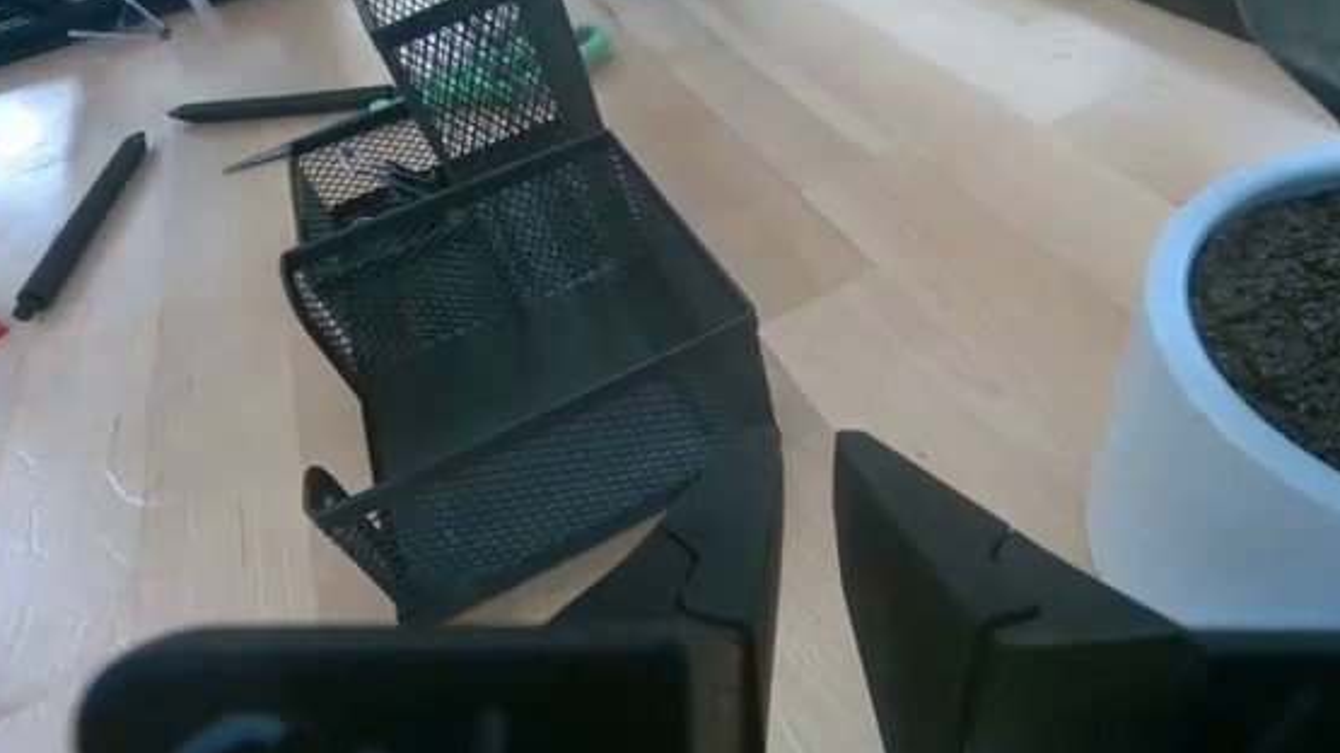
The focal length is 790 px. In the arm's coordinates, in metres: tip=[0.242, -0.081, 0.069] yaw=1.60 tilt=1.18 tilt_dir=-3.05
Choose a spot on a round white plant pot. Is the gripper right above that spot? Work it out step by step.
Round white plant pot: pixel (1324, 442)
Going straight down, the gripper lands at: (857, 715)
Error right in the picture ~ 0.074 m
Error up in the picture ~ 0.007 m
Picture right, in the arm's axes = (cos(yaw), sin(yaw)) = (cos(1.60), sin(1.60)) = (-0.029, 1.000)
Picture up, in the arm's axes = (-sin(yaw), cos(yaw)) = (-1.000, -0.029)
Move = error right * picture right + error up * picture up = 0.074 * (-0.029, 1.000) + 0.007 * (-1.000, -0.029) = (-0.009, 0.074) m
New position = tip + move = (0.242, -0.081) + (-0.009, 0.074) = (0.233, -0.007) m
Length of the move = sqrt((-0.009)**2 + 0.074**2) = 0.075 m
Lined up (within 0.02 m)? 0.075 >= 0.02, so no
